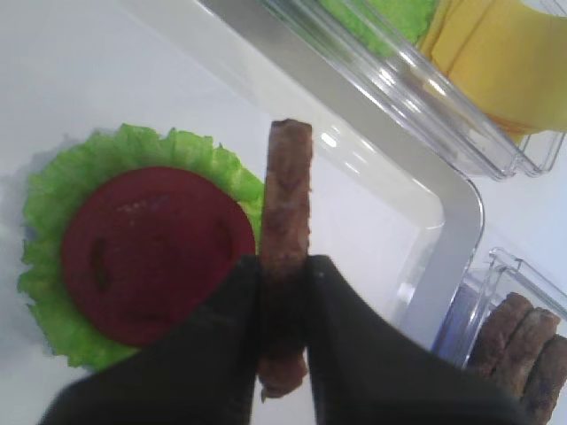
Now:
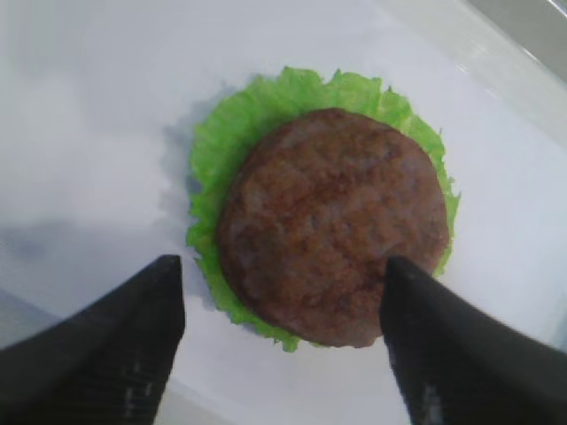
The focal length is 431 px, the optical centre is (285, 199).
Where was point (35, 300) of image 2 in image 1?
out of view
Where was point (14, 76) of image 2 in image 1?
out of view
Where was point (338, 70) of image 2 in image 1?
[174, 128]
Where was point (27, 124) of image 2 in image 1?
out of view
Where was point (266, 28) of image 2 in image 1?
[109, 88]
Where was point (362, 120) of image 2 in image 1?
[193, 172]
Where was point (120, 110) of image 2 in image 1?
out of view
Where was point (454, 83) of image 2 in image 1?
hidden
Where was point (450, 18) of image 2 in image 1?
[276, 88]
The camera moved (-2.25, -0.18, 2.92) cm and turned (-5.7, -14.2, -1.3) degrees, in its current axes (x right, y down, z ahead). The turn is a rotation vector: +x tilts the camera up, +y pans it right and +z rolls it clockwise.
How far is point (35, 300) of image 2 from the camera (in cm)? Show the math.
Same point in image 1: out of view, so can't triangulate
Depth by eye ≈ 18.0 cm
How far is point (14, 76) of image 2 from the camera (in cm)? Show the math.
Same point in image 1: out of view, so can't triangulate
Depth by eye ≈ 17.5 cm
